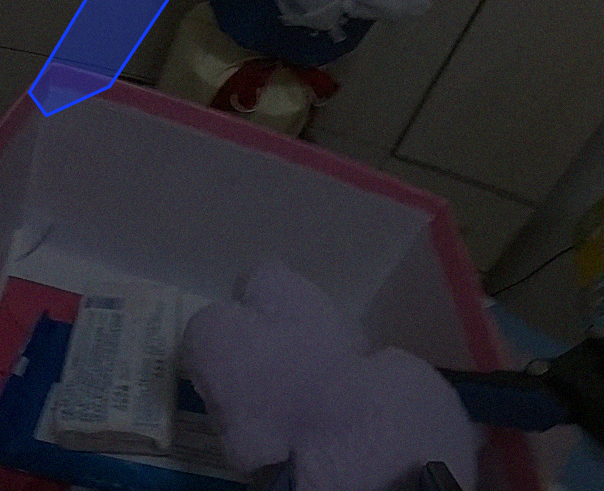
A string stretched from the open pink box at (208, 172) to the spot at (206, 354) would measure 15.3 cm.
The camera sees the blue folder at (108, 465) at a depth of 19.6 cm.
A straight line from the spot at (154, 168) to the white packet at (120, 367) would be 11.1 cm long.
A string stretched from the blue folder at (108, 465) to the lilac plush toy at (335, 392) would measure 9.1 cm.
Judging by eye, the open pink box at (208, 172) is 29.2 cm from the camera.
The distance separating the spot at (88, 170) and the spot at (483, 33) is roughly 79.5 cm.
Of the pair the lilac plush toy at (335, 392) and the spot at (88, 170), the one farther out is the spot at (88, 170).
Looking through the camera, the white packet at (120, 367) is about 21.2 cm away.
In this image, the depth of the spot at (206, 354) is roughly 15.4 cm.
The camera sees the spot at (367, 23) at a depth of 66.3 cm.
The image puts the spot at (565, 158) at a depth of 109.5 cm.
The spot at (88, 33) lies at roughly 82.3 cm from the camera.
